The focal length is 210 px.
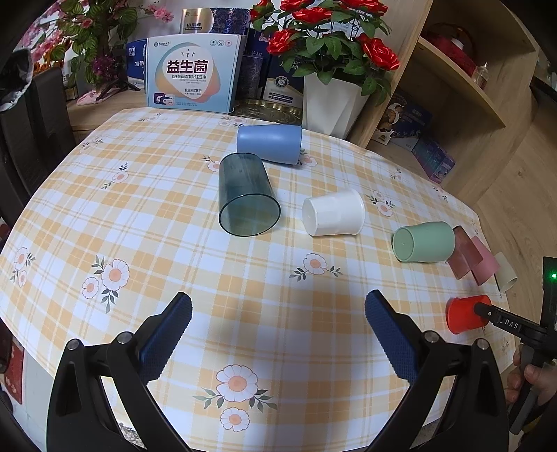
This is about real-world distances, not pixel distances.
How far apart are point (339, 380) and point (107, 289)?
0.273 metres

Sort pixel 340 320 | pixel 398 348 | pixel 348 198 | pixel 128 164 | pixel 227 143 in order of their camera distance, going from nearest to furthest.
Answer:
1. pixel 398 348
2. pixel 340 320
3. pixel 348 198
4. pixel 128 164
5. pixel 227 143

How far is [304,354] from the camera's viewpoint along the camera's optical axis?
19.4cm

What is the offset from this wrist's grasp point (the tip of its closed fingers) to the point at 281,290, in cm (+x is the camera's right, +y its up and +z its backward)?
(0.5, -3.2, -10.3)

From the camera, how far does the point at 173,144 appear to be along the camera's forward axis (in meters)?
0.355

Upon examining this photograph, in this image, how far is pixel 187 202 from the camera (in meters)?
0.277

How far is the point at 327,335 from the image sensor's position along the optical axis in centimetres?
21.1

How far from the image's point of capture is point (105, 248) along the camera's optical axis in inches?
8.00

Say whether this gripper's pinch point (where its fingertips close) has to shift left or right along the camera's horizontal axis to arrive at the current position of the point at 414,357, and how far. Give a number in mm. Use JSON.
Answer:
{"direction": "right", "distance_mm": 52}

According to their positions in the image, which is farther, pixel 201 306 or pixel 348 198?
pixel 348 198

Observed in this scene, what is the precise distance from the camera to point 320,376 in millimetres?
181

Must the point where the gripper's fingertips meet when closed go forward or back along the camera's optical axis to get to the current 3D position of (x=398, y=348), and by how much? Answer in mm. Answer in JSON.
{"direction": "back", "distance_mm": 60}

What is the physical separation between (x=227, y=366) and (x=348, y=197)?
9.46 inches

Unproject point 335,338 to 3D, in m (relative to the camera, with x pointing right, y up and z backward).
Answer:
(0.064, -0.119, -0.210)

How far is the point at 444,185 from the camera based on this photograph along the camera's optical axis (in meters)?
0.606

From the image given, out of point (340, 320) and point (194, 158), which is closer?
point (340, 320)

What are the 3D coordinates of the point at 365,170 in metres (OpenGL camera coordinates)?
(0.203, 0.140, -0.451)

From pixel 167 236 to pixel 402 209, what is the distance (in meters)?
0.435

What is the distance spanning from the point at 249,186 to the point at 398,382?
0.985ft

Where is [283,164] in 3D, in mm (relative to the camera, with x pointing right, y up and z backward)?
(11, 121, -379)

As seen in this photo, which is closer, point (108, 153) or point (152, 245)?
point (152, 245)

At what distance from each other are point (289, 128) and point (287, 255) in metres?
0.211

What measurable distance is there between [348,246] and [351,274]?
0.045 metres

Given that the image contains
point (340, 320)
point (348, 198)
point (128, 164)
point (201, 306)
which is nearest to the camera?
point (201, 306)

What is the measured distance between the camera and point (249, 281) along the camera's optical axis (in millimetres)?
232

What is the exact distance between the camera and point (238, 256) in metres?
0.247

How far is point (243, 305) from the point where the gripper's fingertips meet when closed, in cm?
9.9
